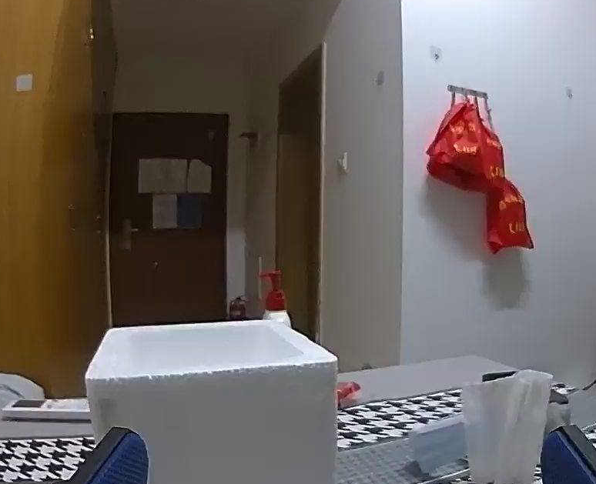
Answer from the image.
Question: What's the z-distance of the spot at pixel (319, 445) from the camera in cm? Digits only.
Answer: 32

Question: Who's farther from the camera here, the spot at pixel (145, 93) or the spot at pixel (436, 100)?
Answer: spot at pixel (145, 93)

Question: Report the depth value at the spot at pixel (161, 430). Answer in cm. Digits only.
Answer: 28

